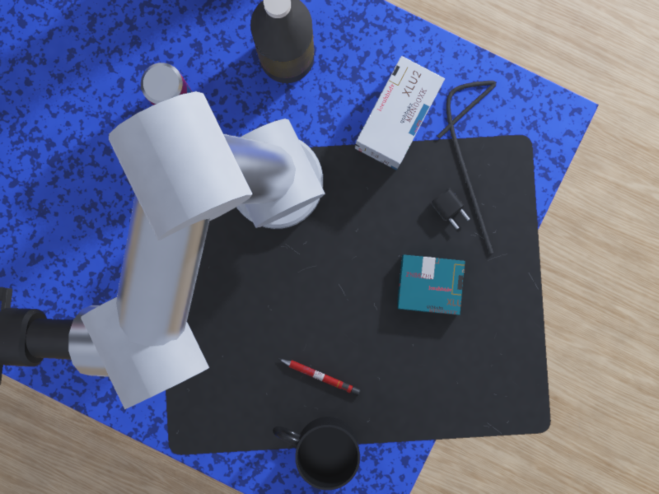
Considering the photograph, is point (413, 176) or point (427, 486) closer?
point (413, 176)

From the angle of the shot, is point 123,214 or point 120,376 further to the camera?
point 123,214

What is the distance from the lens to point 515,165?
1.57m

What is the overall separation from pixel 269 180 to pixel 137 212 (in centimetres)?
23.6

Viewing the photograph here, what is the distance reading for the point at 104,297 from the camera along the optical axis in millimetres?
1564

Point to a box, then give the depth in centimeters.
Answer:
(431, 284), 153.7 centimeters

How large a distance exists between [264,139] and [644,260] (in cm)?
121.9

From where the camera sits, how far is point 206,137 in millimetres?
1030

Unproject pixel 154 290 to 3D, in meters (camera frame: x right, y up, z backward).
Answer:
(-0.169, -0.042, -1.102)

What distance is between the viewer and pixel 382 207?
1.57 meters

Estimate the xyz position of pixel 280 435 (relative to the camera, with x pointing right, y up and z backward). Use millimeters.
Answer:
(-64, -244, -1481)

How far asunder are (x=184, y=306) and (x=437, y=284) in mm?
497

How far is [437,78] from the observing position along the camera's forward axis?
149.4 centimetres

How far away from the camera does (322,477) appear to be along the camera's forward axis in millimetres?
1543

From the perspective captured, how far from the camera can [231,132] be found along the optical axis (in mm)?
1573

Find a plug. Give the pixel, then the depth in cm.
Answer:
[449,206], 154.3 cm

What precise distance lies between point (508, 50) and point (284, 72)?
99.8 centimetres

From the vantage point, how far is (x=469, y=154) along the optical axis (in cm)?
157.1

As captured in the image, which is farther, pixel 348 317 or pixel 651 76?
pixel 651 76
